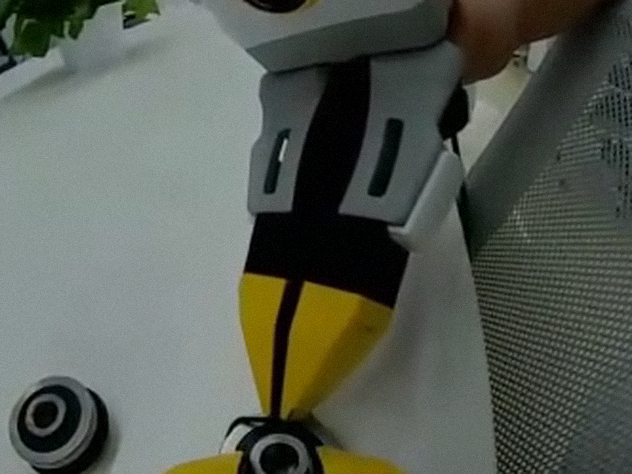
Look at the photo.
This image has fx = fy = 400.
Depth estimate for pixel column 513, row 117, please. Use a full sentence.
The estimated depth of pixel column 513, row 117 from the camera is 9.7 inches.
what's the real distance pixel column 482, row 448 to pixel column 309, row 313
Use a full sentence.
The 3D distance between pixel column 482, row 448 and pixel column 309, row 313 comes to 3.7 inches.
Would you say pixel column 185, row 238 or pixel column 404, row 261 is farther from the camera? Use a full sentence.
In this photo, of pixel column 185, row 238 and pixel column 404, row 261, the more distant one is pixel column 185, row 238.
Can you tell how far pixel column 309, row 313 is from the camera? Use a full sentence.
The depth of pixel column 309, row 313 is 4.7 inches.
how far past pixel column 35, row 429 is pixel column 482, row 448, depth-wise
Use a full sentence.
Taking pixel column 35, row 429 as the reference, pixel column 482, row 448 is farther away by 0.9 inches.
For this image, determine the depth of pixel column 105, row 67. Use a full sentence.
Pixel column 105, row 67 appears at a camera distance of 25.5 inches.
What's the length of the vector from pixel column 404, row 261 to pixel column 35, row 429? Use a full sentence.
distance from pixel column 404, row 261 to pixel column 35, row 429 is roughly 5.8 inches
